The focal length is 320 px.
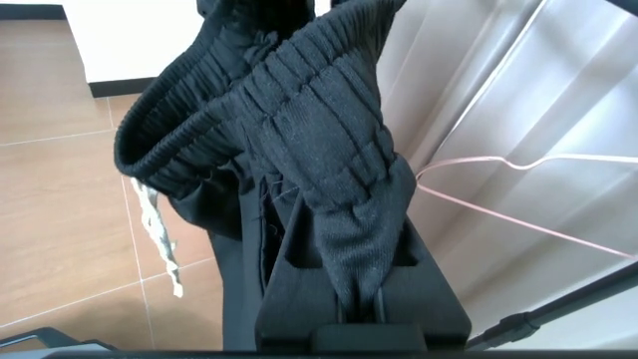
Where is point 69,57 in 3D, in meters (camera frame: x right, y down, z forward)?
(-1.381, -0.680, 1.767)

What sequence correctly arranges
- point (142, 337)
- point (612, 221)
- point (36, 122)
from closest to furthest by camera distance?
point (612, 221) < point (142, 337) < point (36, 122)

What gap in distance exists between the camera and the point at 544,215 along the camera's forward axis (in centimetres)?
66.7

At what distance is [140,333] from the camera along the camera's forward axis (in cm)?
104.4

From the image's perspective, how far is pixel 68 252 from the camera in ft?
3.698

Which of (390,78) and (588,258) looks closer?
(588,258)

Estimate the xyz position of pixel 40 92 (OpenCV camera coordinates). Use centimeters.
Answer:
(-136.2, -42.9, 156.1)

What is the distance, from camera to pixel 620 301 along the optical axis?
0.585 meters

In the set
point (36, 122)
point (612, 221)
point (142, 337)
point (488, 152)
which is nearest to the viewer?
point (612, 221)

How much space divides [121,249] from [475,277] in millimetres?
1201

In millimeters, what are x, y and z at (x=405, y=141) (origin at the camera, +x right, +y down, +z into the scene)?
(261, -115, 961)

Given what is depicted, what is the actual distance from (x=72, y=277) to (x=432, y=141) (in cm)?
124.5

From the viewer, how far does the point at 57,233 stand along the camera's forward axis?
1.153 meters

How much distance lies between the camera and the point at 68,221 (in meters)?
1.192

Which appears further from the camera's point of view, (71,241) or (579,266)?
(71,241)

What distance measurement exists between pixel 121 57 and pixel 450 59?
1.542 meters

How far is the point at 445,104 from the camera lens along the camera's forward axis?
803 millimetres

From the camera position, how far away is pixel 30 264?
1069 millimetres

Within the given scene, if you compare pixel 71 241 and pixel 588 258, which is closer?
pixel 588 258

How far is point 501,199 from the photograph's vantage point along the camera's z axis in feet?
2.466

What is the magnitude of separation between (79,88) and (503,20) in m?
1.901

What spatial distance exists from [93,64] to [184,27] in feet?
1.547

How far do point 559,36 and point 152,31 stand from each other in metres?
1.635
